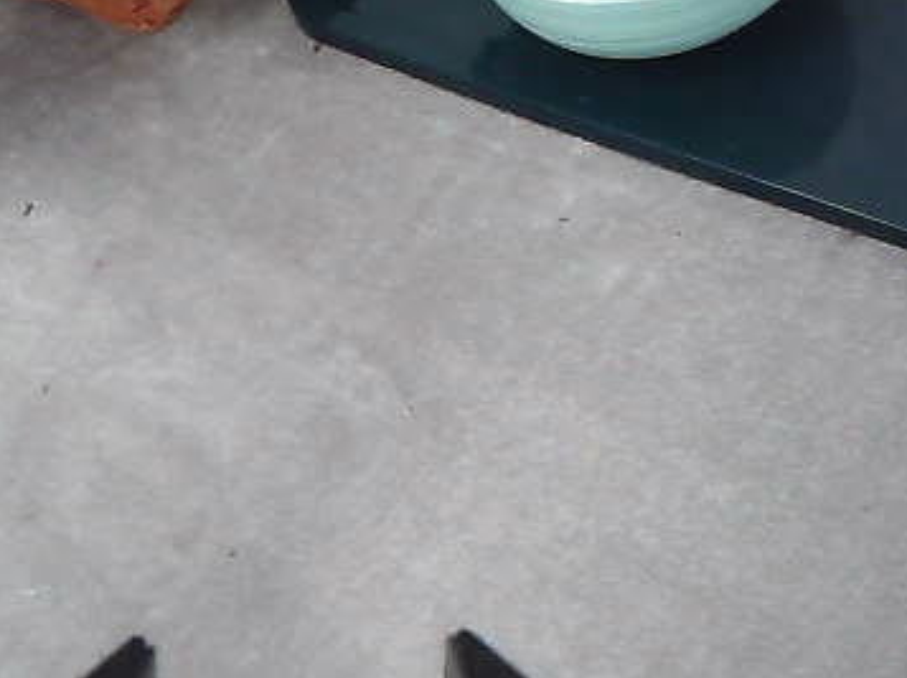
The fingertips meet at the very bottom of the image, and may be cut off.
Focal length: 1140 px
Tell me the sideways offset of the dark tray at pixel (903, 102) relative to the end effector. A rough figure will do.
Right: 17cm
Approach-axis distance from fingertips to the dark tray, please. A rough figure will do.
Approx. 23cm
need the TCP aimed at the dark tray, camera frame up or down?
Up
